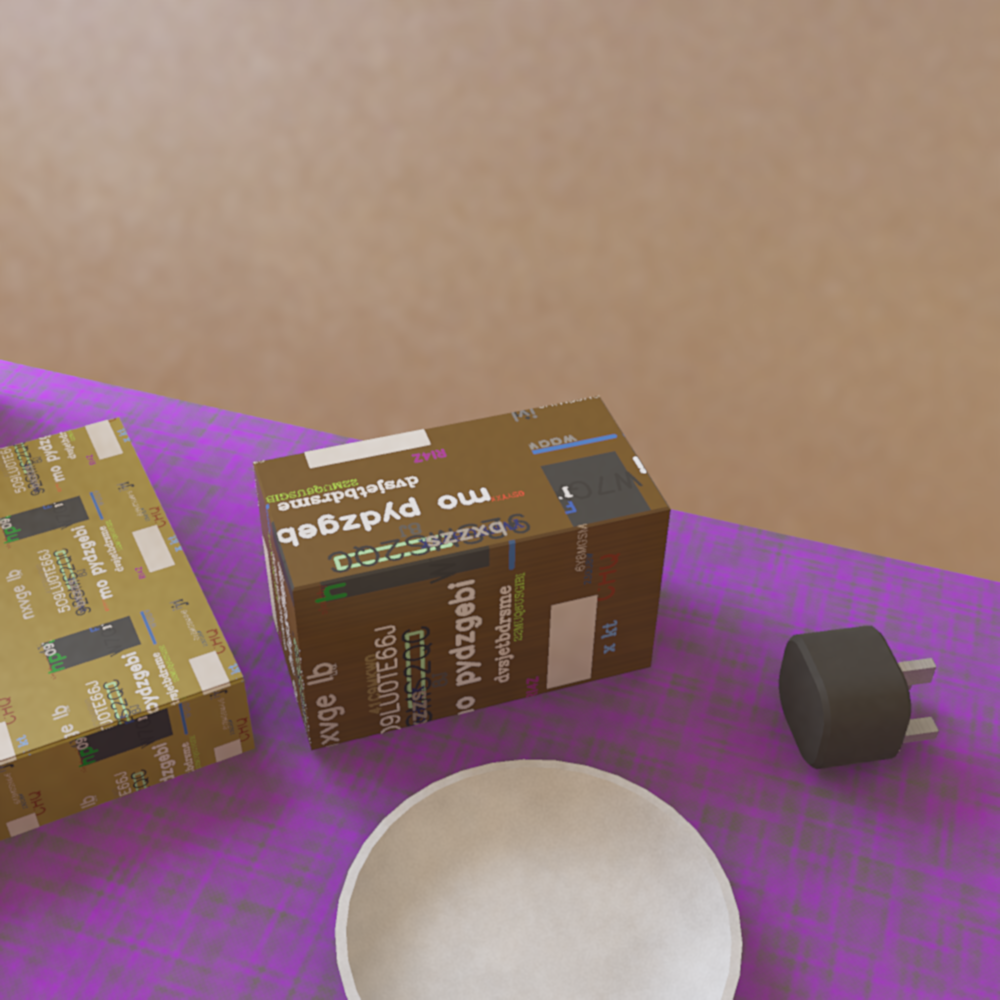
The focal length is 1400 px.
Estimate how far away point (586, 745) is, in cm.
48.3
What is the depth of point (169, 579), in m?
0.490
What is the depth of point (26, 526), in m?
0.510
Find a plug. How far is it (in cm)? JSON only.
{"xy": [850, 697], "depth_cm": 45.3}
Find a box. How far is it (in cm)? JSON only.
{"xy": [460, 566], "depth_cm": 44.4}
